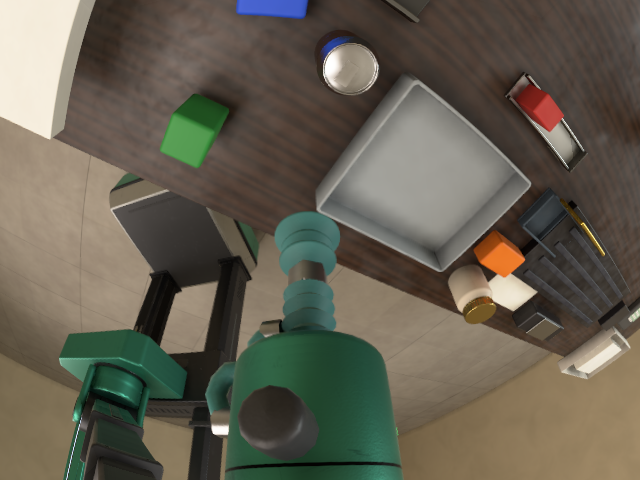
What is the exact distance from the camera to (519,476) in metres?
2.29

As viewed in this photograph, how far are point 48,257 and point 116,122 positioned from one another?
184.7 centimetres

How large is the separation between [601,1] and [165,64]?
639 millimetres

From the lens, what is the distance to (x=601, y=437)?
5.862ft

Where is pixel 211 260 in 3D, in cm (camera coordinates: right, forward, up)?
(-43.7, 127.1, -8.3)

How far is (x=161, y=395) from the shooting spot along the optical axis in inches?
31.13

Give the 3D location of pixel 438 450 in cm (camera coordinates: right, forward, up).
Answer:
(147.5, 332.3, -262.1)

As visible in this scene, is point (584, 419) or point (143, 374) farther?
point (584, 419)

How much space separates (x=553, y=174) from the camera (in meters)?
0.47

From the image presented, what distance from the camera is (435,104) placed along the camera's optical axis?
39.7cm

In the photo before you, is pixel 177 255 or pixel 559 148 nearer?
pixel 559 148

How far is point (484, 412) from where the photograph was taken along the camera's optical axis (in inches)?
120.83

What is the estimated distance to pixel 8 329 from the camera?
216.7cm

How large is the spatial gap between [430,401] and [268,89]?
359.1 centimetres

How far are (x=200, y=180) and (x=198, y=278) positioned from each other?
38.29 inches

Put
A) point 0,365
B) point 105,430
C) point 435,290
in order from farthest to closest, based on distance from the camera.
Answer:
point 0,365
point 435,290
point 105,430

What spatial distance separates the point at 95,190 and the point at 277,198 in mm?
1295

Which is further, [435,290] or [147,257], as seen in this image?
[147,257]

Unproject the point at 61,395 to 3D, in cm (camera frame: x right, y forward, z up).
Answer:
(-319.7, 284.9, -192.3)

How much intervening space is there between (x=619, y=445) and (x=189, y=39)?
3.67 metres

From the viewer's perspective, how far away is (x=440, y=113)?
405 millimetres

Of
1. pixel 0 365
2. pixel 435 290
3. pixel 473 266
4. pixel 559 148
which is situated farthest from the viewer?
pixel 0 365

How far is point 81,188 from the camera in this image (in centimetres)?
128.0
